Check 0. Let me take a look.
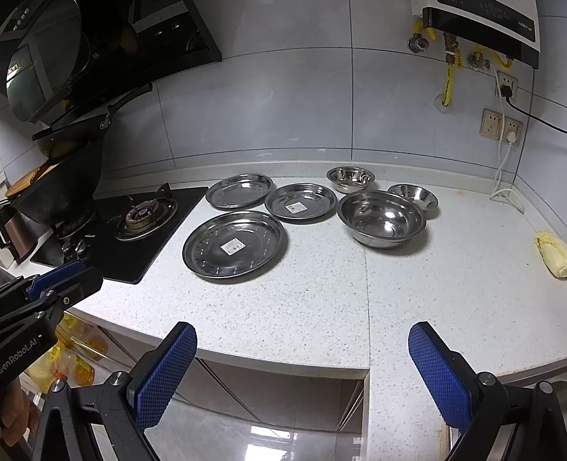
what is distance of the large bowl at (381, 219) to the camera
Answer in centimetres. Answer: 50.1 centimetres
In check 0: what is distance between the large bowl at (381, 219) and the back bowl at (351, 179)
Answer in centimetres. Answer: 18.9 centimetres
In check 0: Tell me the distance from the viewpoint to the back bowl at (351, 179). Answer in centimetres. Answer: 65.0 centimetres
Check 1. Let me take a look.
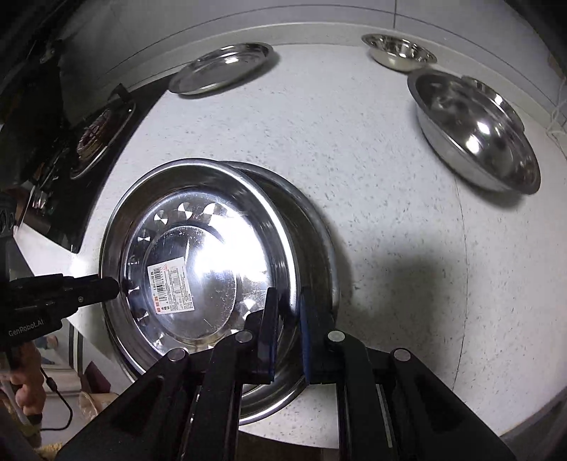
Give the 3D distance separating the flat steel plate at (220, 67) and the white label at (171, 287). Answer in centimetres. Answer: 39.4 centimetres
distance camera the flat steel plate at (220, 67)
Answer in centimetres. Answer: 30.4 centimetres
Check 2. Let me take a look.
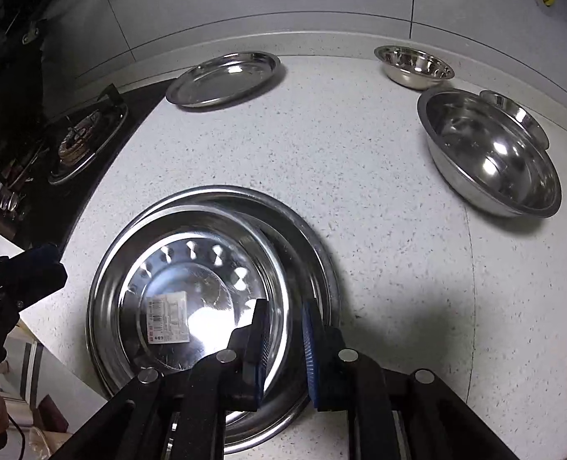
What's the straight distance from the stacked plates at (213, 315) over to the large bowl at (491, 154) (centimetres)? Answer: 32.6 centimetres
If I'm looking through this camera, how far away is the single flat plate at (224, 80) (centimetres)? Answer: 37.7 centimetres
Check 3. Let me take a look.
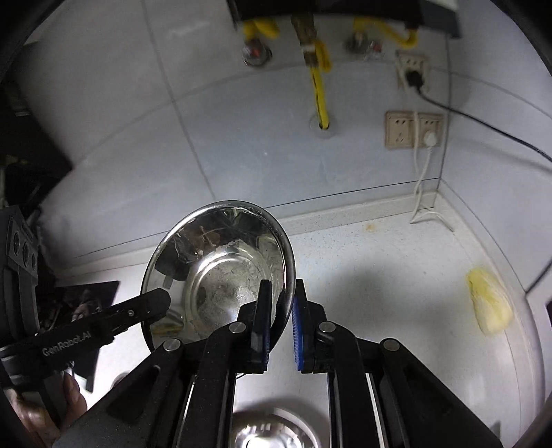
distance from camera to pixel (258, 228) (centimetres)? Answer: 15.2 centimetres
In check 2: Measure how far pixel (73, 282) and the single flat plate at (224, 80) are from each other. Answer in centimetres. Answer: 38.2 centimetres
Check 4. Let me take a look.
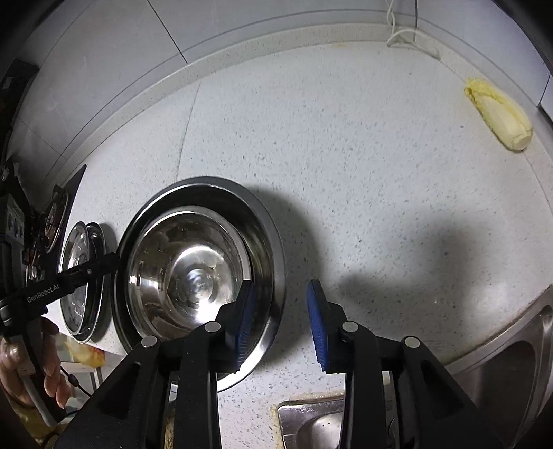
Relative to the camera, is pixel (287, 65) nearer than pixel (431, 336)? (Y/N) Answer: N
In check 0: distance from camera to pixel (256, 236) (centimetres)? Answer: 50.0 centimetres
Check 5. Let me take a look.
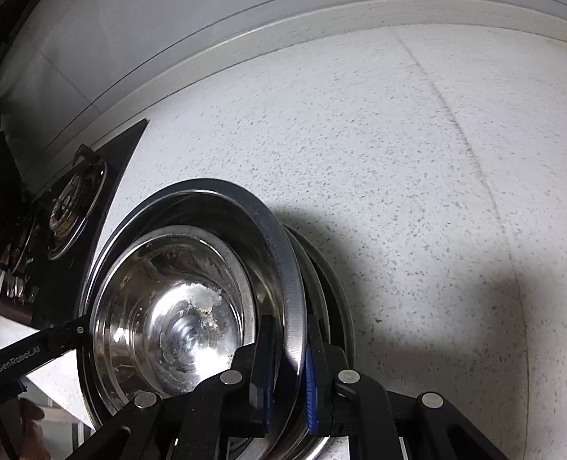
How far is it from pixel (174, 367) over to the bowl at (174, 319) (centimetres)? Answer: 3.4 centimetres
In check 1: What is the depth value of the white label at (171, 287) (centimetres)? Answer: 14.9 centimetres
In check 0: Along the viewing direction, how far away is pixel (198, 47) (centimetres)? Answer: 47.5 centimetres
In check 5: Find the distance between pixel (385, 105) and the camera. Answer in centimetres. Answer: 23.1 centimetres
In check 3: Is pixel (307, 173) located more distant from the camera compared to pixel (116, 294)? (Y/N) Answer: N
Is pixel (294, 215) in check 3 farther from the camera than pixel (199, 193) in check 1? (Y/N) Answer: Y
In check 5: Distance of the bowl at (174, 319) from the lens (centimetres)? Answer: 17.3 centimetres
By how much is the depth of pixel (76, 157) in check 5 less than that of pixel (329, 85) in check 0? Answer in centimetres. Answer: 18.0 centimetres
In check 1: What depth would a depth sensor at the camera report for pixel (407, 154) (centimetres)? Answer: 18.0 centimetres
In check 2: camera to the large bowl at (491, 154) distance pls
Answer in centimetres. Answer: 21.0 centimetres
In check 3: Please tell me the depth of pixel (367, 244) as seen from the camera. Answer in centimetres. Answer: 43.6 centimetres
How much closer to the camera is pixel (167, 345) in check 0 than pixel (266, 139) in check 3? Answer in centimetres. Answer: 27.6 centimetres
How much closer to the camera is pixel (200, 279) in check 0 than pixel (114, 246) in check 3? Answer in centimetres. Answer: 11.6 centimetres
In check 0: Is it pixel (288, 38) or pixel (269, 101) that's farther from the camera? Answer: pixel (269, 101)
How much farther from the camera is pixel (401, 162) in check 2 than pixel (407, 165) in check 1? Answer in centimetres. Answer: 6.1 centimetres
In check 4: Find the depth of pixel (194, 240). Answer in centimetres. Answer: 17.3 centimetres
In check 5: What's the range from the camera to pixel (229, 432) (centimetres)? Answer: 6.1 centimetres
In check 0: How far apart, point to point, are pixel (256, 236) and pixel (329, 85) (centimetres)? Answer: 41.8 centimetres
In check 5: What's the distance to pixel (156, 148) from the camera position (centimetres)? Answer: 36.2 centimetres
